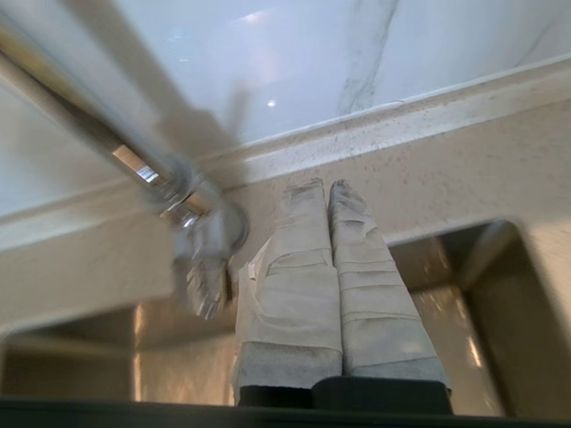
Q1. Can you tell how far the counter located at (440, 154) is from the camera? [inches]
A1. 13.8 inches

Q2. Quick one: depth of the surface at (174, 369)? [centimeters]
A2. 56.7 centimeters

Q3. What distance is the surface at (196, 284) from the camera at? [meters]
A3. 0.299 meters

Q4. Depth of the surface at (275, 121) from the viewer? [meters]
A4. 0.324 meters

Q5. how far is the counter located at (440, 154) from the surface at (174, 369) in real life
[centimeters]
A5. 47.3 centimeters

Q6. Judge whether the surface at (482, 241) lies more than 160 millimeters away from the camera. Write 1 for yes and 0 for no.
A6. 1

